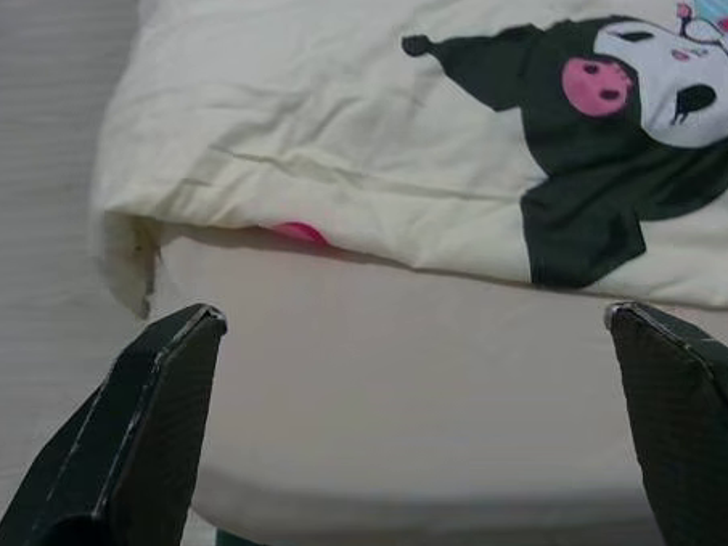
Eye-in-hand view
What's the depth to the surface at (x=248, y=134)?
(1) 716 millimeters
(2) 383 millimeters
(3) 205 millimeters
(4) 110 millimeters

(2) 383 millimeters

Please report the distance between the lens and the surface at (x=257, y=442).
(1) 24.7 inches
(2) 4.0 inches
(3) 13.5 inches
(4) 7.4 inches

(3) 13.5 inches

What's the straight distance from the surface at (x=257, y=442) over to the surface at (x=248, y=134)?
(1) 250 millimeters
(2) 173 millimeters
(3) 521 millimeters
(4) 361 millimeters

(2) 173 millimeters

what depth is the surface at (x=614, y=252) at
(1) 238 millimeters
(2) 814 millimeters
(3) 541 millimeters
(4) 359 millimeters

(4) 359 millimeters

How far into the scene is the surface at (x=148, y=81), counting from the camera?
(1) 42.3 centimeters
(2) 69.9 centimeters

(1) 42.3 centimeters

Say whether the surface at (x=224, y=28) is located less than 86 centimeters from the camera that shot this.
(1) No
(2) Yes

(2) Yes

